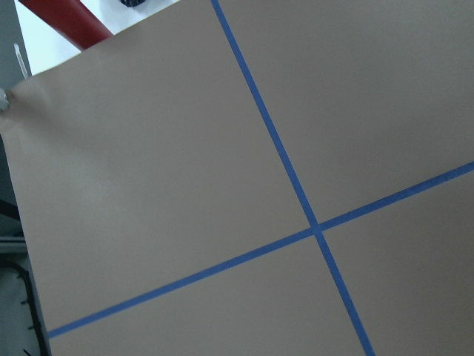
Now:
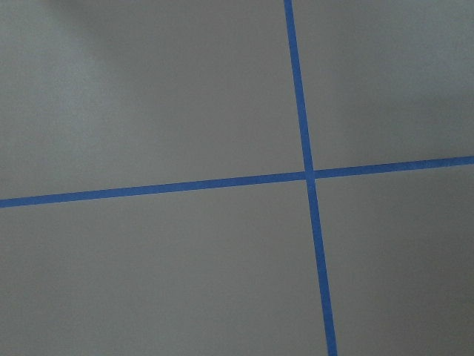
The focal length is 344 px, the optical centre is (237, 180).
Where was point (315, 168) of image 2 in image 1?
[319, 222]
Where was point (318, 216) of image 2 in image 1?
[335, 266]
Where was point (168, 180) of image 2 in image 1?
[194, 270]
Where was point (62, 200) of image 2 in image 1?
[112, 313]
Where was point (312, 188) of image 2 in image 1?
[322, 241]
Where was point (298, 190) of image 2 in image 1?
[310, 246]
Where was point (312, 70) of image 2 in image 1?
[289, 132]
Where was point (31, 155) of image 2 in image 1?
[76, 280]
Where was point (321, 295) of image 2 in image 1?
[360, 338]
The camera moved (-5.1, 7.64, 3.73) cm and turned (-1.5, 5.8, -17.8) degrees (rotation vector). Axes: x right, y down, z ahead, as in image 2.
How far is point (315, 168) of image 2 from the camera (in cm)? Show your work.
In image 1: (319, 222)
Lens distortion: small
Without the rotation = (319, 222) rotated by (1.5, -5.8, 17.8) degrees = (268, 230)
Disparity in y = 230 − 168 = 62 px
Pixels from centre = 230 − 180 = 50 px
Depth = (focal length × move down − pixels from centre × move ahead) ÷ disparity = (344 × 7.64 − 50 × 3.73) ÷ 62 = (2628.16 − 186.5) ÷ 62 = 2441.66 ÷ 62 = 39.4 cm
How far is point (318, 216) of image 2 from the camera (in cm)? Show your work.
In image 1: (335, 266)
Lens distortion: small
Without the rotation = (335, 266) rotated by (1.5, -5.8, 17.8) degrees = (270, 275)
Disparity in y = 275 − 216 = 59 px
Pixels from centre = 275 − 180 = 95 px
Depth = (focal length × move down − pixels from centre × move ahead) ÷ disparity = (344 × 7.64 − 95 × 3.73) ÷ 59 = (2628.16 − 354.35) ÷ 59 = 2273.81 ÷ 59 = 38.5 cm
